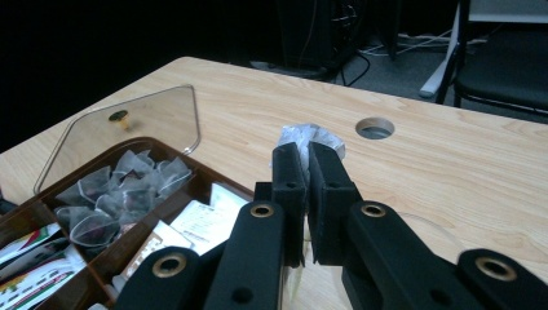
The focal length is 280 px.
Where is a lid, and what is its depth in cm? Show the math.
Pixel: (158, 115)
Edges: (52, 154), (196, 116)
Apparent span = √((196 − 52)² + (154 − 116)²) = 149 px
Actual span ≈ 25.3 cm
Distance from the camera = focal length × actual span ÷ apparent span = 280 × 25.3 ÷ 149 = 47.5 cm
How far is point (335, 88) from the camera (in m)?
0.470
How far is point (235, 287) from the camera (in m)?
0.049
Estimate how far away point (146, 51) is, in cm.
115.6
